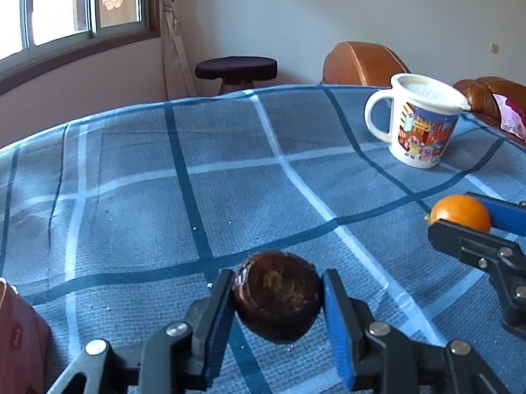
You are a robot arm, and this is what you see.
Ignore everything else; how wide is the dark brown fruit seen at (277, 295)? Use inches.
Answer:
Approximately 1.4 inches
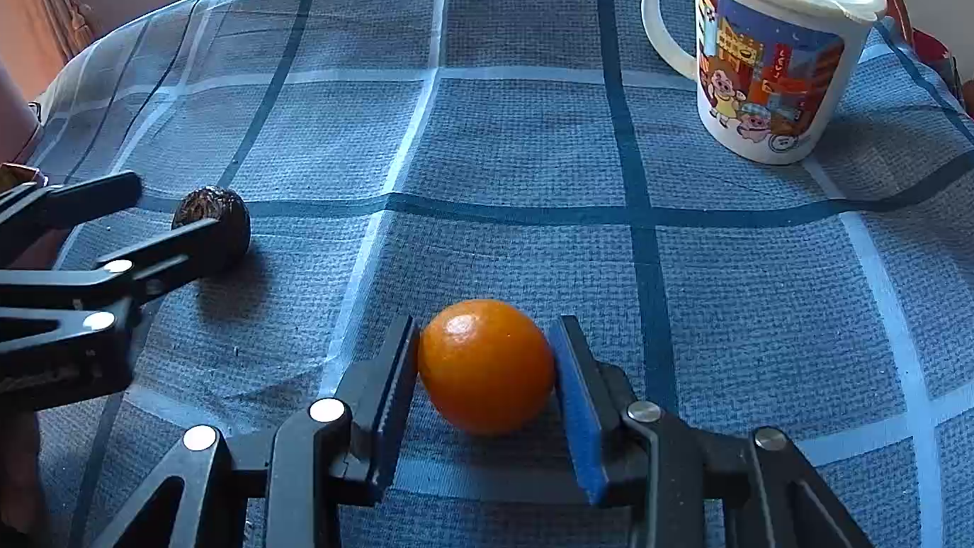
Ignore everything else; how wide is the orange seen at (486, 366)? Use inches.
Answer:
Approximately 1.3 inches
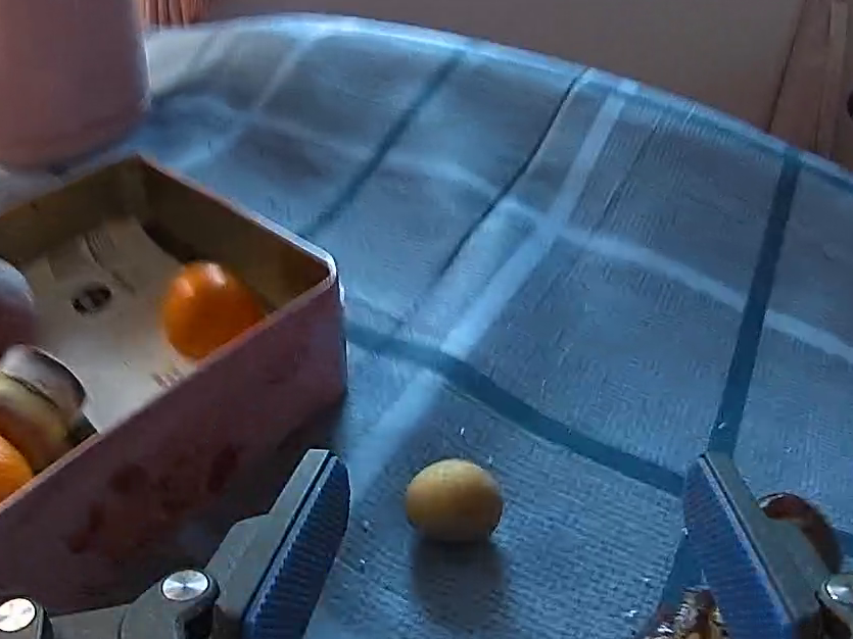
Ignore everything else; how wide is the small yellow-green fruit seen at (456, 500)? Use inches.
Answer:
Approximately 1.1 inches
